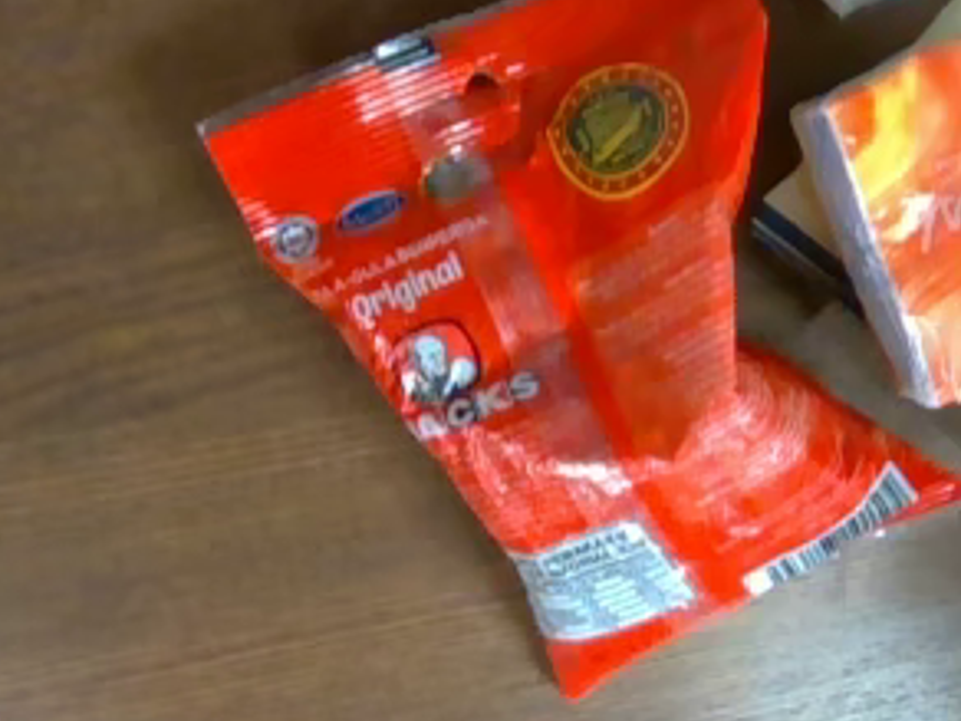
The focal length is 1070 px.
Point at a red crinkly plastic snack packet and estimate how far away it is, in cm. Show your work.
Pixel: (485, 182)
Opposite edges: (456, 20), (746, 600)
Span in the image = sqrt((746 - 456)^2 + (600 - 20)^2) = 648 px
Real span: about 14.0 cm
Distance from the camera = focal length * real span / span in the image = 1070 * 14.0 / 648 = 23.1 cm
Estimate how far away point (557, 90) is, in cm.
21.5
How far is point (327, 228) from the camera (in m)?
0.219
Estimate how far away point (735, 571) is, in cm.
23.6
